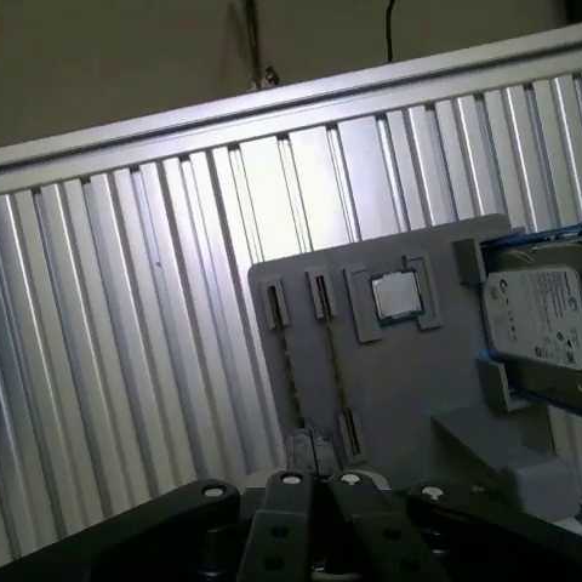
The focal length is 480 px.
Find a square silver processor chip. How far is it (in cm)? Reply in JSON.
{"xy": [394, 290], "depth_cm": 35.9}
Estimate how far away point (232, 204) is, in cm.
37.5
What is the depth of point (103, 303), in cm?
37.7
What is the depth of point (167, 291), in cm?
37.8
